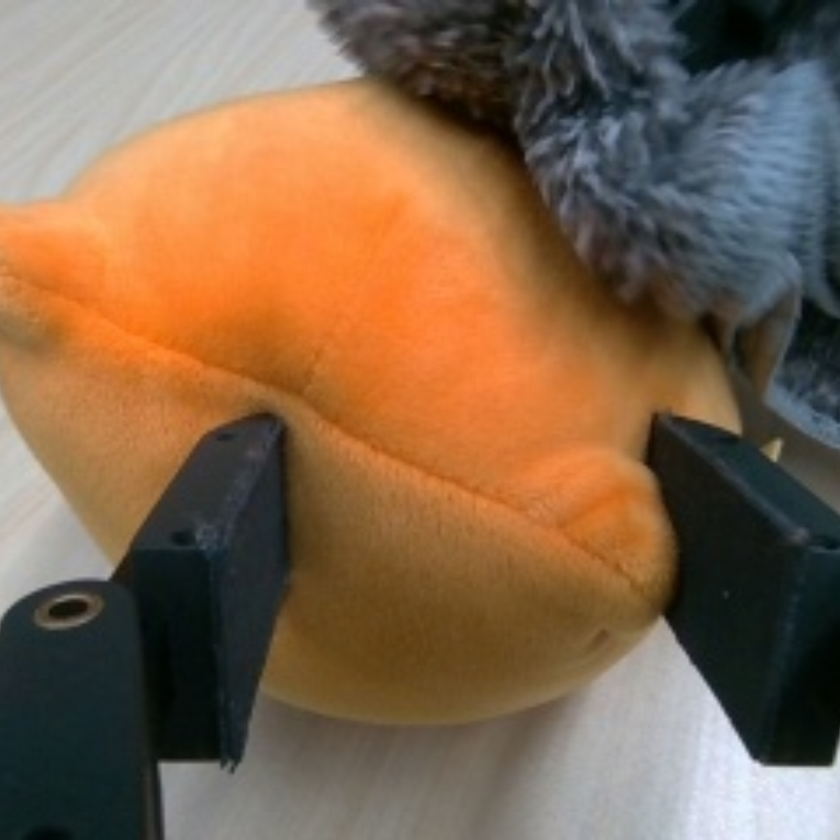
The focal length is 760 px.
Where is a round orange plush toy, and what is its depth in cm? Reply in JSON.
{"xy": [358, 404], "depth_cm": 9.1}
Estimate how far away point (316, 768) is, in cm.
15.7
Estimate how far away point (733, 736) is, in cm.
15.5
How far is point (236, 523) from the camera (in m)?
0.072
